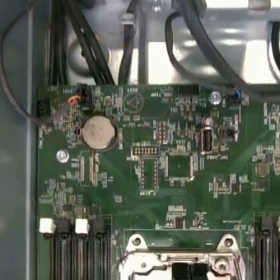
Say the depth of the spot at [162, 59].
0.217m.

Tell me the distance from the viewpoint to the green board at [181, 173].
0.198m.

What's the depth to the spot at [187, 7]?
0.134m.

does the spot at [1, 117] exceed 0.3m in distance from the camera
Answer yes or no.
No.

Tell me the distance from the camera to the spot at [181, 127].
0.199m.

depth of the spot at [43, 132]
0.210m.

